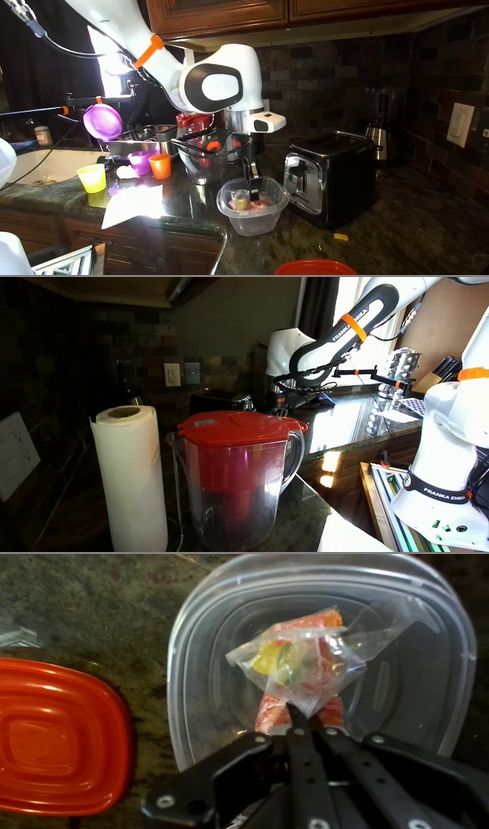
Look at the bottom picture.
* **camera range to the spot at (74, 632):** 8.9 in
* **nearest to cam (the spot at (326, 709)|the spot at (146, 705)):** the spot at (326, 709)
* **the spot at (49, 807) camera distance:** 10.9 in
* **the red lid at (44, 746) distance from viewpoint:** 10.0 in
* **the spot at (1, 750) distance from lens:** 9.9 in
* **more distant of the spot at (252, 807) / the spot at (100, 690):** the spot at (100, 690)
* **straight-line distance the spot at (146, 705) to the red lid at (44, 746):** 4.0 in
